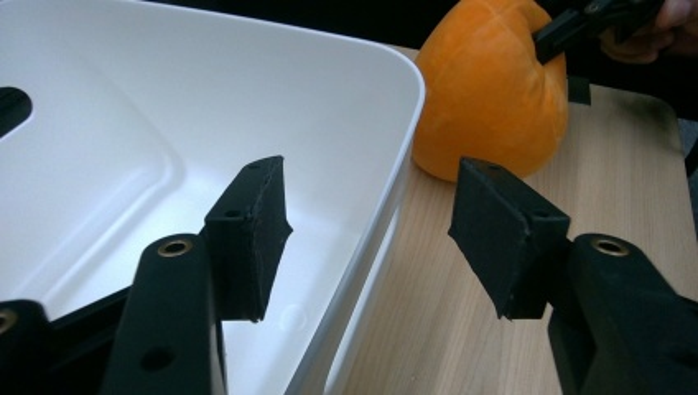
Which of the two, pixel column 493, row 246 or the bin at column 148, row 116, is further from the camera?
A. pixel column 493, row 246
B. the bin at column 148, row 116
B.
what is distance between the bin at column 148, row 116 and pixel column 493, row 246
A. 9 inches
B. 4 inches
A.
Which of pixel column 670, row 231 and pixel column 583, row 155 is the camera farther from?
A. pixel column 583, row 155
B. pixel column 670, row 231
A.
